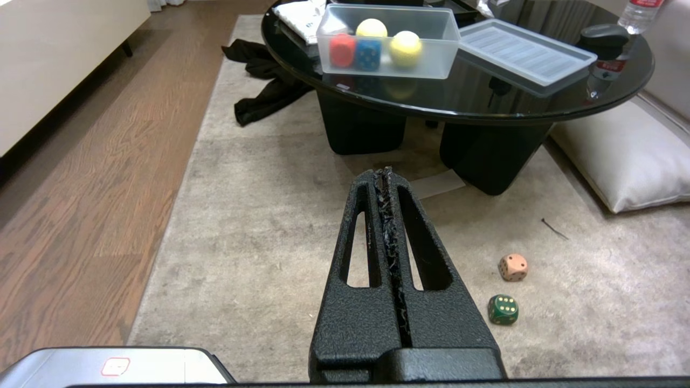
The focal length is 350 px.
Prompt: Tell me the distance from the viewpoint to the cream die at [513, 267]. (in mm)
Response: ~798 mm

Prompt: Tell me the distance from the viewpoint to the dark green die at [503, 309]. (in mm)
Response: ~718 mm

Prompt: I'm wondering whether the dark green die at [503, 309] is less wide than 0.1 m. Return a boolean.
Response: true

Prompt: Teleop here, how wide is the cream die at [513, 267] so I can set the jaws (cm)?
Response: ~6.3 cm

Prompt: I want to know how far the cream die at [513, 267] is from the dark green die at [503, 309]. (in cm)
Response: ~12.0 cm

